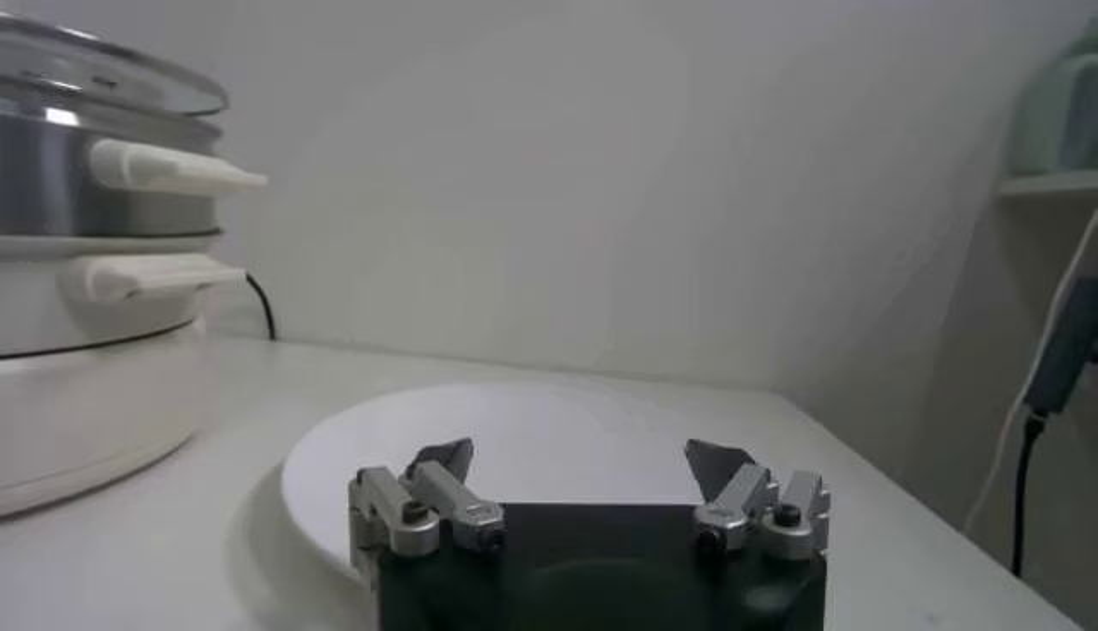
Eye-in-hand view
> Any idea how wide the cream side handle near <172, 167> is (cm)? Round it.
roughly 2 centimetres
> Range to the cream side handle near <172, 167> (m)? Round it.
roughly 0.29 metres
